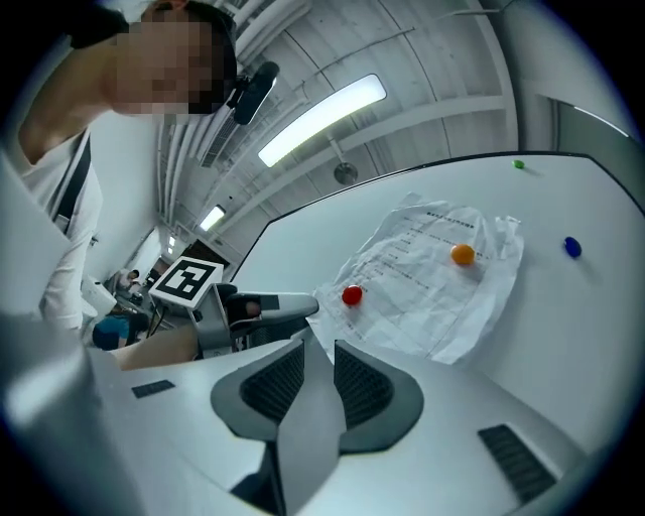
distance from camera to the spot at <206, 257>, in cm? 345.8 cm
distance from camera to the spot at <459, 220>, in cm? 17.7 cm
distance from camera to the spot at <224, 287>, in cm? 14.5 cm
distance from camera to the spot at <255, 153>, in cm? 145.9 cm
